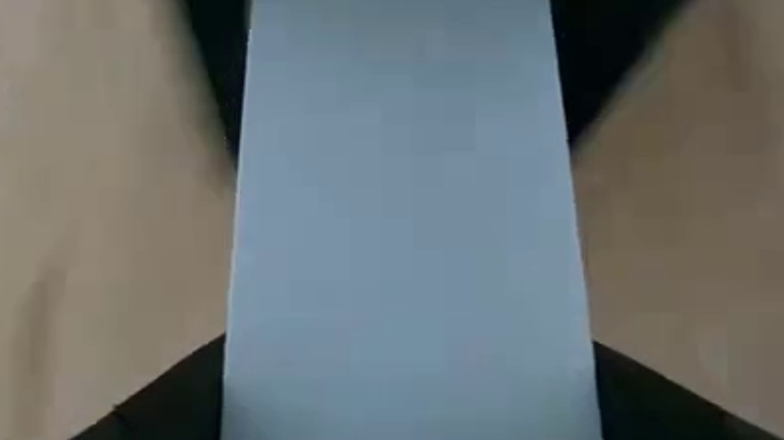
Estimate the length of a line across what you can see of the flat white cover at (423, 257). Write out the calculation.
Physical size ~ 4.6 cm
Opposite edges: (232, 257), (580, 257)
Size in the image = 580 - 232 = 348 px
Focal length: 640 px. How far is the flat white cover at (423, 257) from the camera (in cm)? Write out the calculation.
Distance from the camera = focal length * physical size / size in the image = 640 * 4.6 / 348 = 8.5 cm
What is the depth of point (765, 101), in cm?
15.2
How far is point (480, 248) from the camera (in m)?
0.085
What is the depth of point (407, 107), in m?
0.089
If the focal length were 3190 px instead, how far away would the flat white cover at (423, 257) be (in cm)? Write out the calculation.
Distance from the camera = focal length * physical size / size in the image = 3190 * 4.6 / 348 = 42.2 cm
